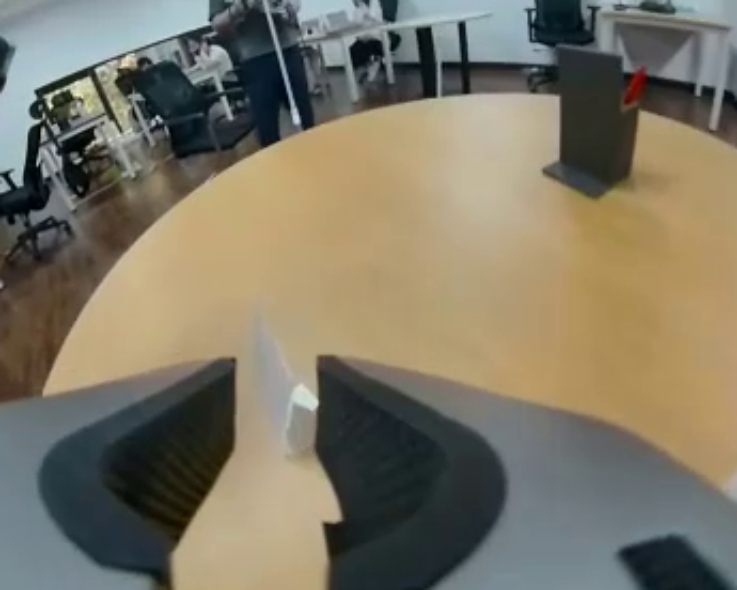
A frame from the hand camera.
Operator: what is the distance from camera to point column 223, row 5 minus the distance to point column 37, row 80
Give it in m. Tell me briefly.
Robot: Looks like -1.07 meters.
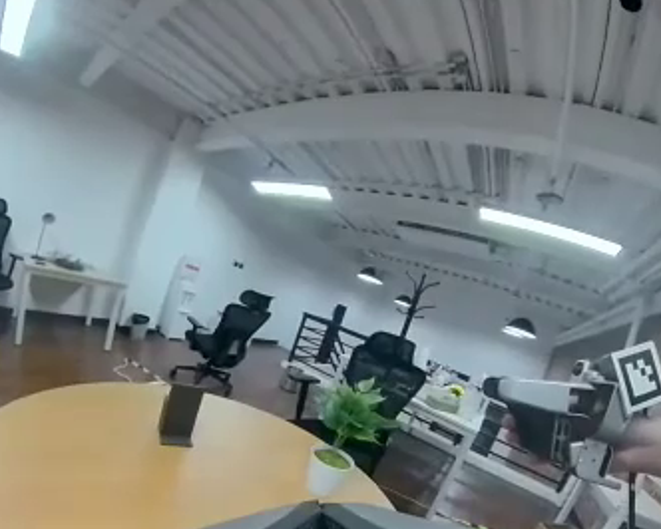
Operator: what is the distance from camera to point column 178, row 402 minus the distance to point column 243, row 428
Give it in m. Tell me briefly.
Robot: Looks like -0.19 meters.
